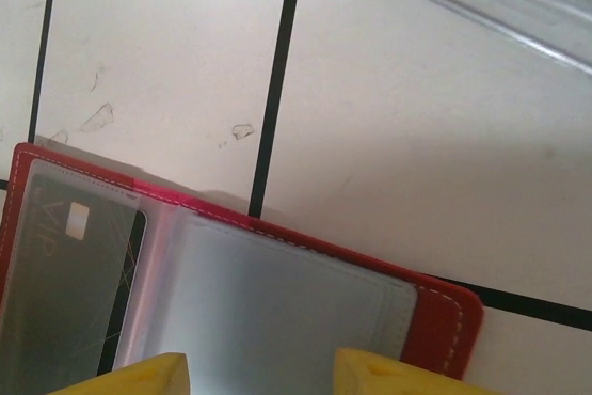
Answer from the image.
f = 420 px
end effector tip to the thin credit card distance: 76 millimeters.
